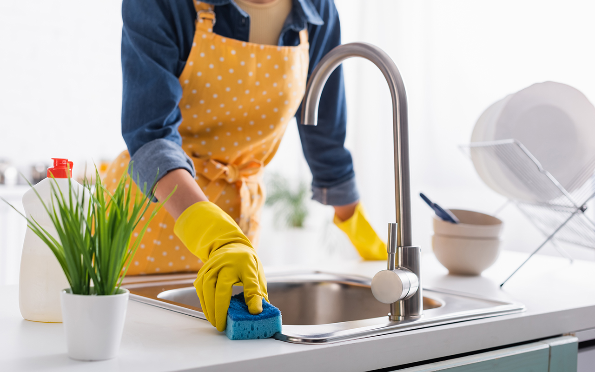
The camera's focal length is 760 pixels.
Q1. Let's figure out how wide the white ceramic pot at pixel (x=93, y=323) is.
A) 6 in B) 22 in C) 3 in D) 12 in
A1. C) 3 in

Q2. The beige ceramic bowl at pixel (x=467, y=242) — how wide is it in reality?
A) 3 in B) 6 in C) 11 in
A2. B) 6 in

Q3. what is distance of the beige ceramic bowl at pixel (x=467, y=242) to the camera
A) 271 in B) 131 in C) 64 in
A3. C) 64 in

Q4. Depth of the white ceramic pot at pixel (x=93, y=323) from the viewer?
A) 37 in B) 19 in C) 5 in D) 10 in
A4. A) 37 in

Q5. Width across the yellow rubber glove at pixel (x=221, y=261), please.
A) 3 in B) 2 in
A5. A) 3 in

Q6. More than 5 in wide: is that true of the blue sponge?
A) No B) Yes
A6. A) No

